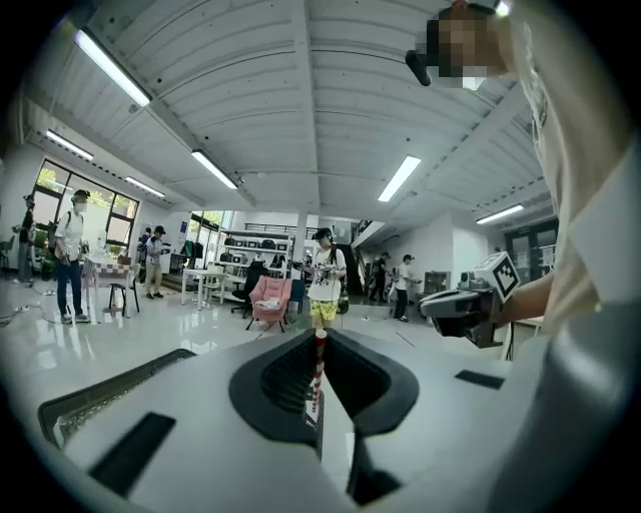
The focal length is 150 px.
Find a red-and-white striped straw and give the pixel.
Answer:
(318, 362)

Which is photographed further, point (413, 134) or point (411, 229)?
point (411, 229)

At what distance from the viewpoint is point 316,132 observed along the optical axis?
1.754 m

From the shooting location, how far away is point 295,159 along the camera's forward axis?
7.807 feet

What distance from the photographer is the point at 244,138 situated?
185.3 cm

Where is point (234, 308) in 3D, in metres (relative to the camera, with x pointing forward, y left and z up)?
(2.944, 1.872, -1.145)

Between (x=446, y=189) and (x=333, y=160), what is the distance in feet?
7.833

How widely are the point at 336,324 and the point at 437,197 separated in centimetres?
357.7

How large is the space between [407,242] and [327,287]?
4.280 m

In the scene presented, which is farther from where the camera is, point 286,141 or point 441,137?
point 286,141

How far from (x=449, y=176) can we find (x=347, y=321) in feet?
11.889

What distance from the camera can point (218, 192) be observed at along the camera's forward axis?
3557mm

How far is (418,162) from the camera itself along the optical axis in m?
1.519

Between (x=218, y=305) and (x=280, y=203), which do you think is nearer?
(x=218, y=305)

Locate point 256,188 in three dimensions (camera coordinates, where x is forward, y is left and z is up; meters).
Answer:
(3.435, 1.595, 1.670)

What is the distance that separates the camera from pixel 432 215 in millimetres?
3580

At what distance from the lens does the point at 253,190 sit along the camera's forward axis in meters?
3.559

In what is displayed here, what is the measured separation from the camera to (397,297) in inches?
148.49
